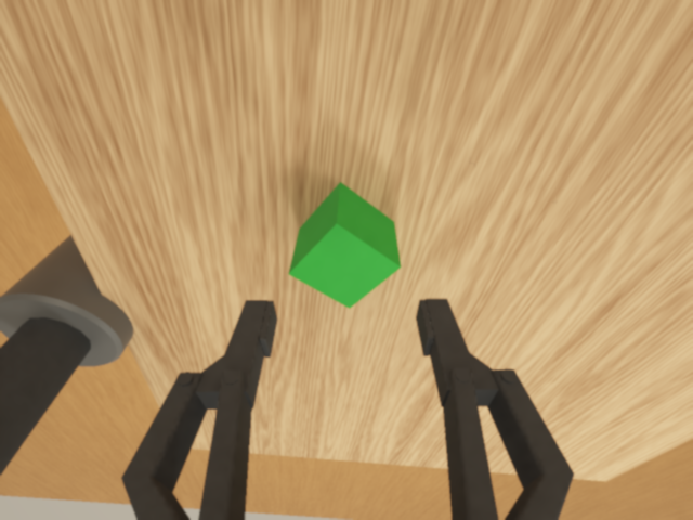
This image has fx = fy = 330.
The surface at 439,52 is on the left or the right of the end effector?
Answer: From the hand's current position, the surface at 439,52 is to the right.
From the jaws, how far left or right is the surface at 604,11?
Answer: The left/right displacement of the surface at 604,11 relative to the tool tip is 0.105 m to the right.
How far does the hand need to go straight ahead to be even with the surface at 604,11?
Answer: The forward distance from the fingertips along the gripper's pointing direction to the surface at 604,11 is 0.074 m.
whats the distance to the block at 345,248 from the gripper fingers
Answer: The distance separating the block at 345,248 from the fingertips is 0.034 m.
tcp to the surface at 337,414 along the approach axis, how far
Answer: In the gripper's forward direction, the gap from the tips to the surface at 337,414 measures 0.070 m.
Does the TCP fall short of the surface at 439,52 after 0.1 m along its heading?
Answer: nope
